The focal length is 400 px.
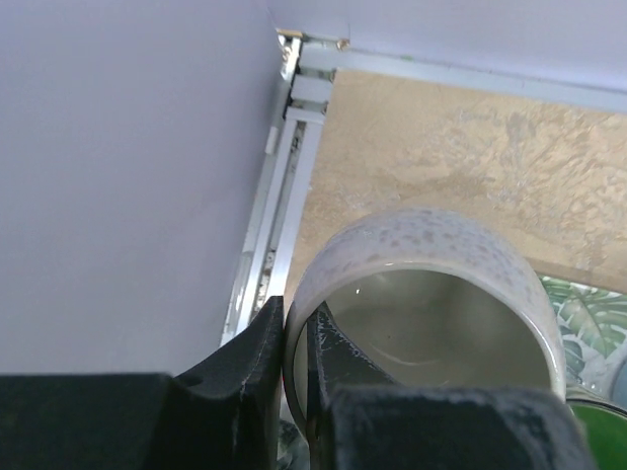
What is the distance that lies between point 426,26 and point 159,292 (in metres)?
0.267

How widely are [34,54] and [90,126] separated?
0.108ft

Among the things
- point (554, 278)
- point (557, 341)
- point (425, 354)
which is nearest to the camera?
point (557, 341)

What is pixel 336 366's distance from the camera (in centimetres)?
8.1

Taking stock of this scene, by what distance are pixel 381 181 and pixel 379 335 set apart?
0.182 m

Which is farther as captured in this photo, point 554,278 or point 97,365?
point 554,278

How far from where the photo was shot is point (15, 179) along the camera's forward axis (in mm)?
131

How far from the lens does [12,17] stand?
121 millimetres

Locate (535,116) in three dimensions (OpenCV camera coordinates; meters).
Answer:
(0.172, -0.092, 0.301)

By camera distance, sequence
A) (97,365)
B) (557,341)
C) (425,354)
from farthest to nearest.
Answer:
(97,365), (425,354), (557,341)

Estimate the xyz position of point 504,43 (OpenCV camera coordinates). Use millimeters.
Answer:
(142, -142, 287)

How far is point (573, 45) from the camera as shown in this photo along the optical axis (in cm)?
27.1

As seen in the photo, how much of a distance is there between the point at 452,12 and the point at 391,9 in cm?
4.3

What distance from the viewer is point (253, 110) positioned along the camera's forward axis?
32.3 cm

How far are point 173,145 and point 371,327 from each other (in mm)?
148

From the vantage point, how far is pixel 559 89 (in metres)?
0.301

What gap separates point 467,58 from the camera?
31.1cm

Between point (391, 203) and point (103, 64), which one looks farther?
point (391, 203)

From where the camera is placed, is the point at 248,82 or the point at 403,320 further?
the point at 248,82

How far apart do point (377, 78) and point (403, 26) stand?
0.042 metres

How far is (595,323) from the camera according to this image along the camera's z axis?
0.275 meters

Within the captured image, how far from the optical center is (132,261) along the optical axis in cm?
20.3

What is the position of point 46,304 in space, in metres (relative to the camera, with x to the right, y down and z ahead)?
(-0.104, 0.027, 0.153)
